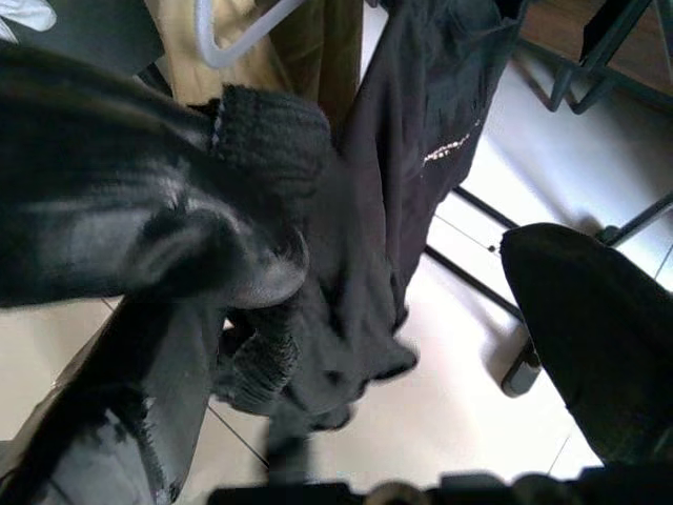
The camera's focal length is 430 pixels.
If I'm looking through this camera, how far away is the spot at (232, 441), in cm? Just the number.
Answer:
67.1
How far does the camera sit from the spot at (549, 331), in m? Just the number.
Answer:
0.085
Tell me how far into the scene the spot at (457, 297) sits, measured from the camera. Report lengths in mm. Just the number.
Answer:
742
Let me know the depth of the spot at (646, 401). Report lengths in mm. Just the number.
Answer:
63
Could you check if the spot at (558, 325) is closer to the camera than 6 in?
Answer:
yes
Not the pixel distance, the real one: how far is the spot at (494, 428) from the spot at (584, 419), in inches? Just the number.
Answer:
26.3
